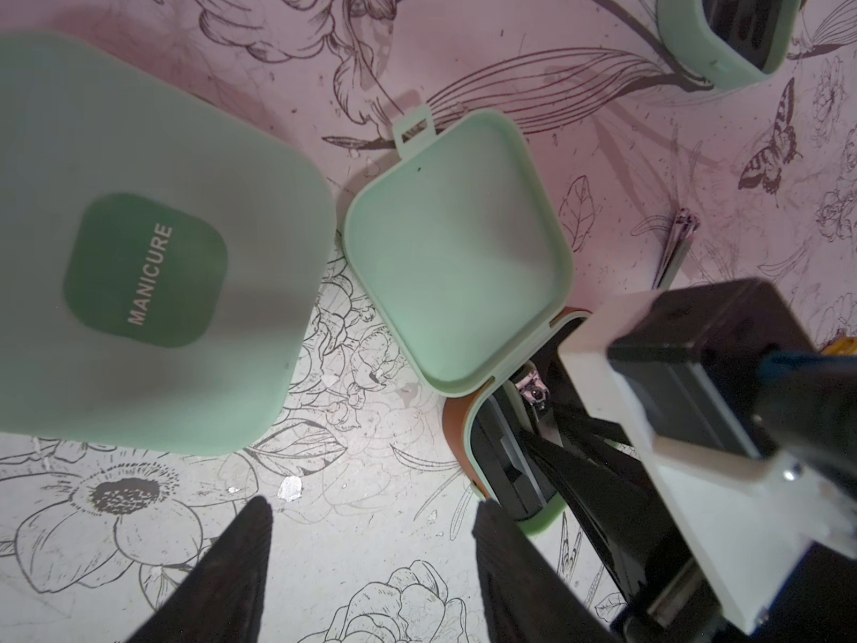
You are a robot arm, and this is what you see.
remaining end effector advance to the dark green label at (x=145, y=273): 4 centimeters
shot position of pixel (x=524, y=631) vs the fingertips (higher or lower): Lower
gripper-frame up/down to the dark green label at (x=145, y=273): 5 centimeters up
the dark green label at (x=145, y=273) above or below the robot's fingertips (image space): Above
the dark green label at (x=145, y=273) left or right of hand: Left
